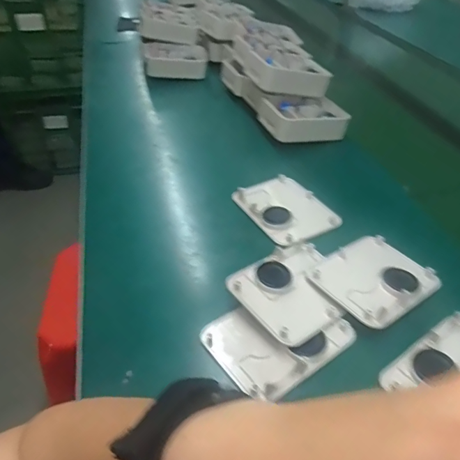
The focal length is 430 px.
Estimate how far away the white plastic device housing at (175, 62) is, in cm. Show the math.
Opposite edges: (143, 58), (207, 62)
True size: about 14.2 cm
Size in pixels = sqrt((207 - 143)^2 + (62 - 58)^2) = 64 px
Depth = focal length * true size / size in pixels = 430 * 14.2 / 64 = 95.4 cm
